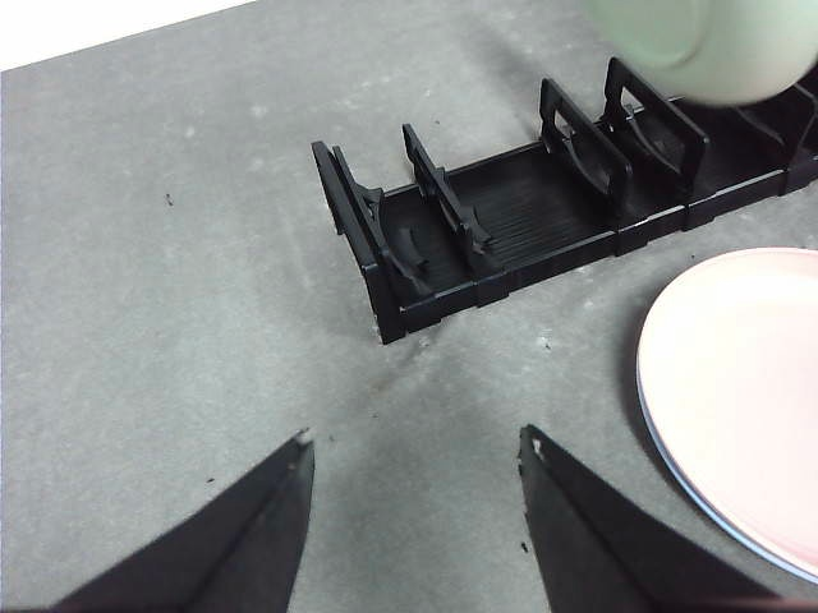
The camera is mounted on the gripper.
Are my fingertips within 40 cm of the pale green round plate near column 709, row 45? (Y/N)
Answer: Y
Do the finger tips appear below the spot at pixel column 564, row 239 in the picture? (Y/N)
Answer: Y
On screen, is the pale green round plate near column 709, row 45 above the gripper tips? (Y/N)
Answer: Y
